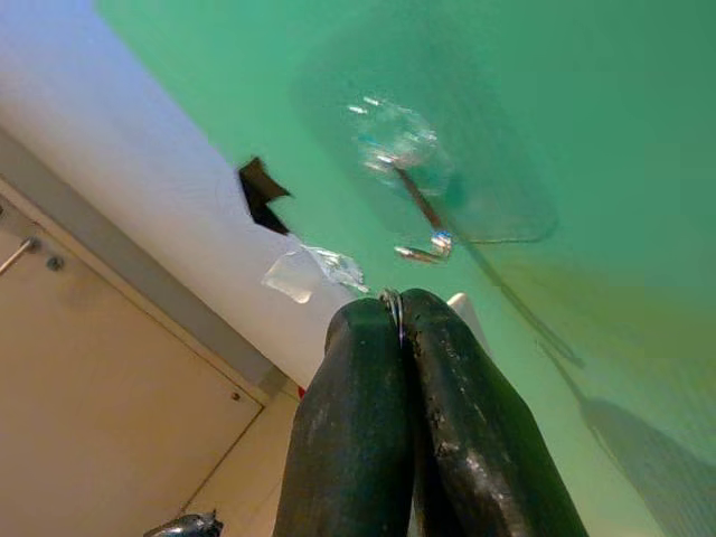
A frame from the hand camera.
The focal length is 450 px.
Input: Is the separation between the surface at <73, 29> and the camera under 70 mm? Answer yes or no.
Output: No
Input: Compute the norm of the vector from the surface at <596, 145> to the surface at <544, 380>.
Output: 96 mm
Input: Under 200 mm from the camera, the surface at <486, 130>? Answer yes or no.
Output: Yes
